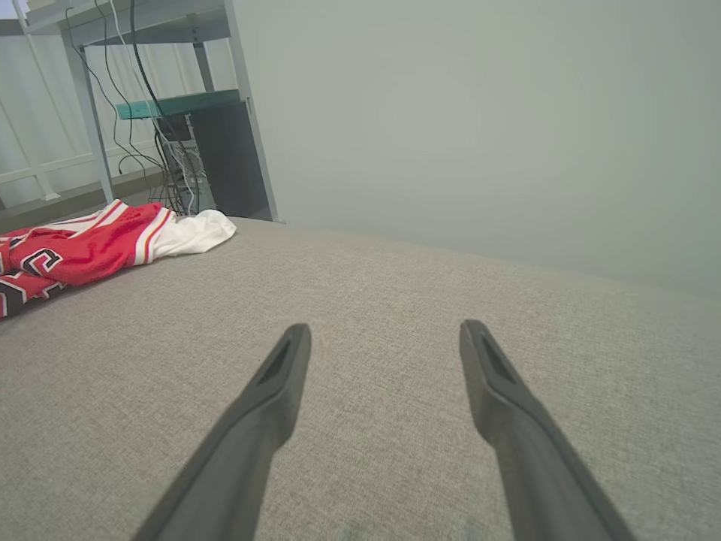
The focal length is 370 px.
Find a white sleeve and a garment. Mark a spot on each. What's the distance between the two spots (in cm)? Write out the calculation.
White sleeve: pixel (191, 234), depth ≈ 42.8 cm
Garment: pixel (10, 269), depth ≈ 31.2 cm
Gap across the image ≈ 11.4 cm
Depth gap = 42.8 - 31.2 = 11.6 cm
Distance = sqrt(gap across the image^2 + depth gap^2) = sqrt(11.4^2 + 11.6^2) = 16.3 cm
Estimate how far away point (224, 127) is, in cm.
149.2
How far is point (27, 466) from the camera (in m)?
0.188
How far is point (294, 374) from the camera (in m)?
0.087
